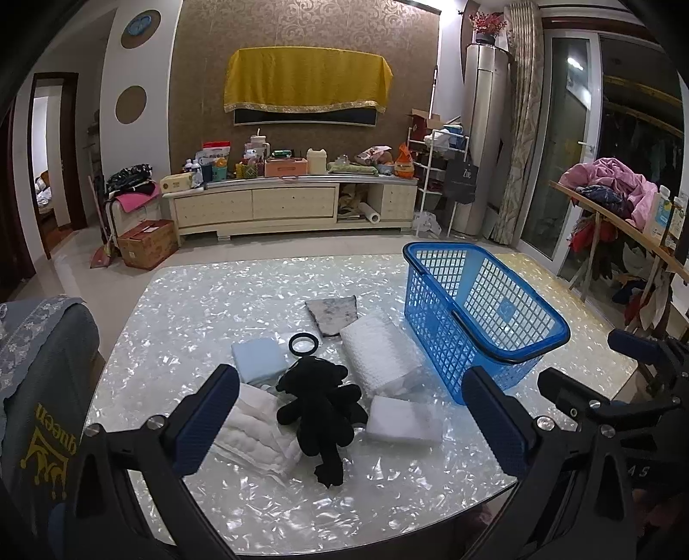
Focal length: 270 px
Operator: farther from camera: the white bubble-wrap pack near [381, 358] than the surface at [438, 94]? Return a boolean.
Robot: false
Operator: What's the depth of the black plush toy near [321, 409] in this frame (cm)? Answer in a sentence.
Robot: The range from the camera to the black plush toy near [321, 409] is 26.9 centimetres.
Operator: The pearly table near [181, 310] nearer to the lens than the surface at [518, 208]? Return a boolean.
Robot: true
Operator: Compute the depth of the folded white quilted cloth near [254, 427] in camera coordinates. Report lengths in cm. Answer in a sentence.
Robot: Seen from the camera, the folded white quilted cloth near [254, 427] lies at a depth of 26.8 centimetres.
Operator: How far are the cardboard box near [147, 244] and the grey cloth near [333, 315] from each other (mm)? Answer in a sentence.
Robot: The 3D distance between the cardboard box near [147, 244] and the grey cloth near [333, 315] comes to 1453 millimetres.
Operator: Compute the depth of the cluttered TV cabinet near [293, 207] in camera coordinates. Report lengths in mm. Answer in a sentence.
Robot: The camera is separated from the cluttered TV cabinet near [293, 207] by 1667 millimetres.
